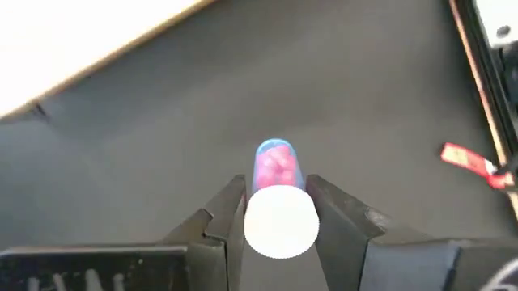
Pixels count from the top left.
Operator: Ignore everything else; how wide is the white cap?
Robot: 2.3 cm
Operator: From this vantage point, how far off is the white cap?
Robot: 8.2 cm
